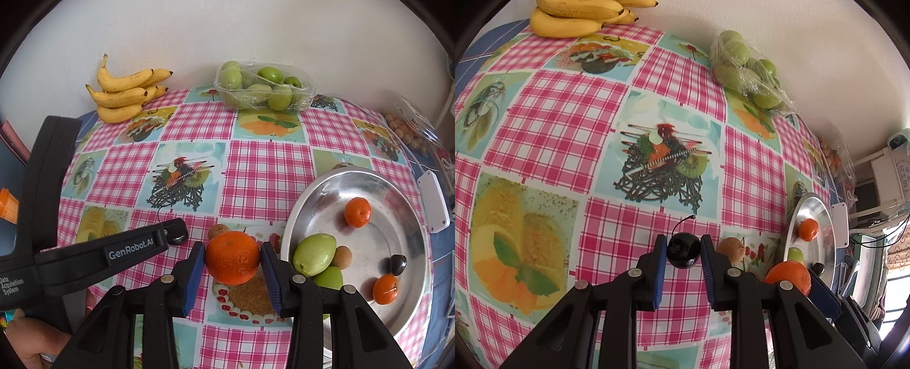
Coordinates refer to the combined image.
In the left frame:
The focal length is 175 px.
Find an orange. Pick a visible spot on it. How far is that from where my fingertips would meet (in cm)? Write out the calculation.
Where the fingertips would meet: pixel (232, 248), depth ≈ 12.9 cm
Orange: pixel (232, 257), depth ≈ 11.0 cm
Ahead = object depth - fingertip depth = 11.0 - 12.9 = -1.9 cm
Right of the fingertips ≈ 0.0 cm
Down from the fingertips ≈ 0.1 cm
Straight-line distance = √(ahead² + right² + down²) = √((-1.9)² + 0.0² + 0.1²) = 1.9 cm
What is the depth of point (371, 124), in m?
0.276
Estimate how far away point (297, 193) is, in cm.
21.2
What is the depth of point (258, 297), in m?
0.161
